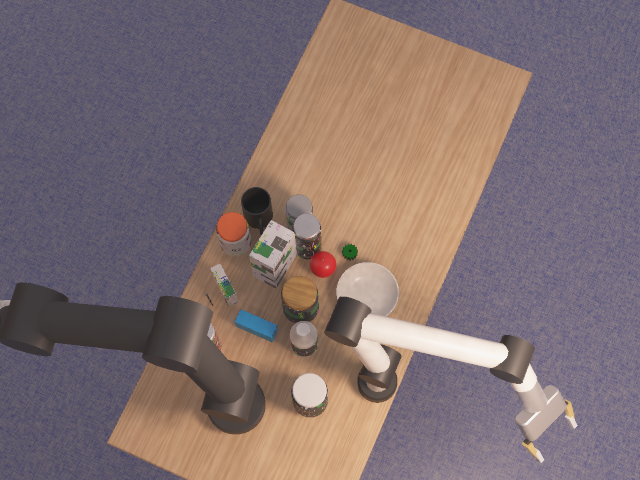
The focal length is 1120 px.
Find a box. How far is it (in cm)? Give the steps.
Position in the image: (224, 285)
Edge pixels: (214, 266), (234, 304)
Span in pixels = sqrt((234 - 214)**2 + (304 - 266)**2) = 43 px
Real span ~ 10.2 cm
Distance from the camera = focal length * real span / span in pixels = 1120 * 10.2 / 43 = 265.7 cm
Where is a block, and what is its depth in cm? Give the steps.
Position in the image: (256, 325)
Edge pixels: (237, 317), (275, 334)
Span in pixels = sqrt((275 - 237)**2 + (334 - 317)**2) = 42 px
Real span ~ 9.6 cm
Distance from the camera = focal length * real span / span in pixels = 1120 * 9.6 / 42 = 256.0 cm
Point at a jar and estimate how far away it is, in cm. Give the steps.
Position in the image: (309, 395)
Edge pixels: (291, 395), (327, 395)
Span in pixels = 327 - 291 = 36 px
Real span ~ 7.9 cm
Distance from the camera = focal length * real span / span in pixels = 1120 * 7.9 / 36 = 245.8 cm
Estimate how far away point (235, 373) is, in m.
2.293
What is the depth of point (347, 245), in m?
2.671
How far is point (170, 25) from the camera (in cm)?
378.3
